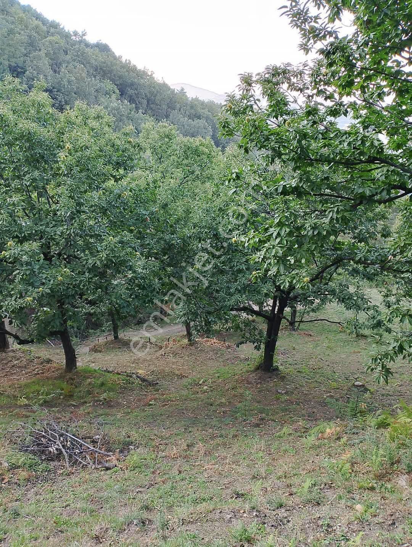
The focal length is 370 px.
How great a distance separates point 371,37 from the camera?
190 inches

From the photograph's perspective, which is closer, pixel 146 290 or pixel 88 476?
pixel 88 476

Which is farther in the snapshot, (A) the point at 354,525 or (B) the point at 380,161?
(B) the point at 380,161

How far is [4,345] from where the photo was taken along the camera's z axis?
14430 mm

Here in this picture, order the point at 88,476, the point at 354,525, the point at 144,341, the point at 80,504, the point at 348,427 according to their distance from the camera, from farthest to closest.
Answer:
1. the point at 144,341
2. the point at 348,427
3. the point at 88,476
4. the point at 80,504
5. the point at 354,525

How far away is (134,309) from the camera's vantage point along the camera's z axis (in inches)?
372

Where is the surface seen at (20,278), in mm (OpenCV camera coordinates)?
(-3826, 95, 7680)

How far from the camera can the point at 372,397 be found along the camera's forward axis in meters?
10.6

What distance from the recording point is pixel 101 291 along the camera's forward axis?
9.41 meters

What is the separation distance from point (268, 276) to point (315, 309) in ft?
18.5

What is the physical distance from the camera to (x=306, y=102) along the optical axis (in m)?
6.10

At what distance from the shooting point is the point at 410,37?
467 centimetres

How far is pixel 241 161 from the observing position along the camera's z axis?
40.8 feet

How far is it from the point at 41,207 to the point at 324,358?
1209cm

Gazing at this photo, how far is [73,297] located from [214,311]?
3762 millimetres

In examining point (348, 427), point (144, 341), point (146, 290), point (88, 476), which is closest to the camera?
point (88, 476)

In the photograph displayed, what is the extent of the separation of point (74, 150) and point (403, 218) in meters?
7.49

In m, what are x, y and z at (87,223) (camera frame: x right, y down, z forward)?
(-2.80, -1.18, 8.80)

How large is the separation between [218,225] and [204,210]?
0.66 m

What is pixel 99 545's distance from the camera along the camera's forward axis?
14.0 feet

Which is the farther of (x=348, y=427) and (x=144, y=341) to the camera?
(x=144, y=341)

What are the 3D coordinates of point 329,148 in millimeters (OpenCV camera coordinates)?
(1803, -1822, 5414)

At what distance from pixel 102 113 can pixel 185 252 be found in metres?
5.61
